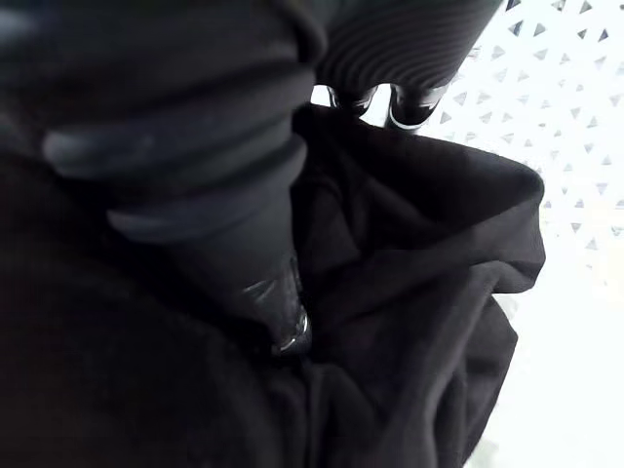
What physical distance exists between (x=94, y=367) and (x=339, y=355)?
0.059 metres

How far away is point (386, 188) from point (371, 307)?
4.2cm

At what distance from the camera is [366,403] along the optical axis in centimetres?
7.4

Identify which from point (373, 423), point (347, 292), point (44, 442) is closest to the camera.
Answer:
point (44, 442)

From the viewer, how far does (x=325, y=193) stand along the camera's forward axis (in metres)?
0.104

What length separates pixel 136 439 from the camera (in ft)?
0.158

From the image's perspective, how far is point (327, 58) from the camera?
6.3cm

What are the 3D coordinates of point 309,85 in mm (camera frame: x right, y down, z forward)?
(1, -32, 59)

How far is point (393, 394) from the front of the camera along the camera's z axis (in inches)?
2.95

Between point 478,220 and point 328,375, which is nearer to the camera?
point 328,375

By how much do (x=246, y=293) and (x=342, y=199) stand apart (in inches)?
2.19

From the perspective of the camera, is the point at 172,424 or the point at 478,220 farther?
the point at 478,220

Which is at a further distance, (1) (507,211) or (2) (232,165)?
(1) (507,211)

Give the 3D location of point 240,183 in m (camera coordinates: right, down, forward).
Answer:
(-0.011, -0.011, 0.053)

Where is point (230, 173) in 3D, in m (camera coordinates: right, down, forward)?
(-0.013, -0.013, 0.053)

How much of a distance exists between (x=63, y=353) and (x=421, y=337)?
80mm

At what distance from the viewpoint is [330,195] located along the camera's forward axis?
10.4 cm

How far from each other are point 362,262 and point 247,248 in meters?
0.049

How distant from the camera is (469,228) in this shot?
0.095 metres

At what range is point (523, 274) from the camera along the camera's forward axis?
10.1 cm

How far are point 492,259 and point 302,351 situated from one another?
2.69 inches

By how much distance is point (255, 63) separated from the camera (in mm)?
49

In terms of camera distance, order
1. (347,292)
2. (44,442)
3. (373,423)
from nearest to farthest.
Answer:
(44,442) → (373,423) → (347,292)
